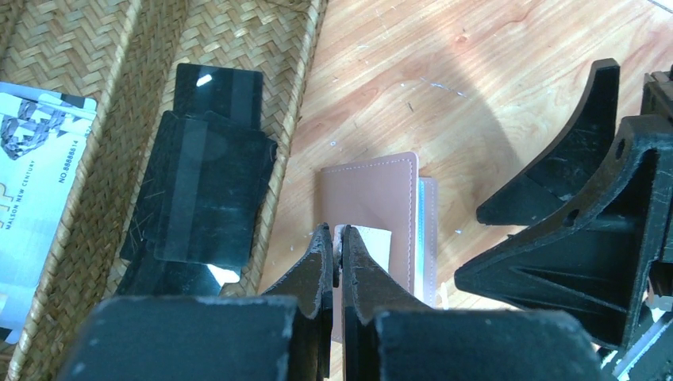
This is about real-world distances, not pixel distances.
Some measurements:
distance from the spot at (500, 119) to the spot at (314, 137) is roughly 14.7 centimetres
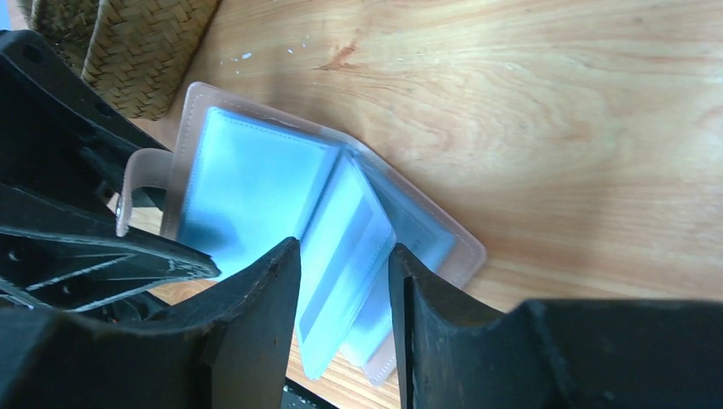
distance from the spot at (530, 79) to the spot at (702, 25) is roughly 4.5 centimetres
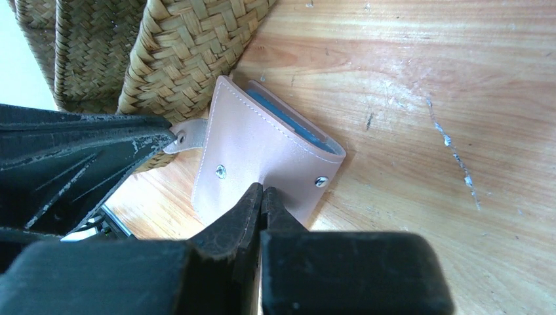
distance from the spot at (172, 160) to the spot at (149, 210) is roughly 12.4 centimetres
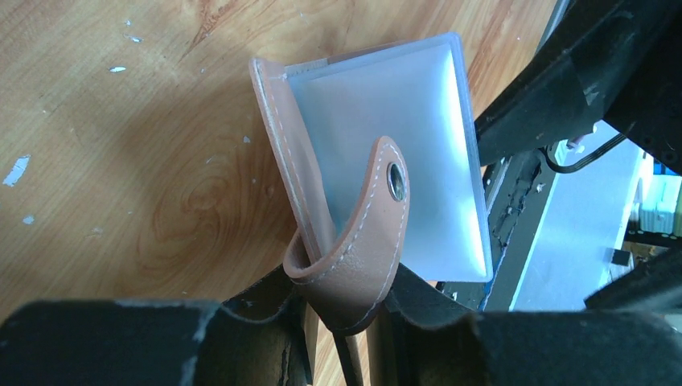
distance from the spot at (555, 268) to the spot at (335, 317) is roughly 41.4 centimetres
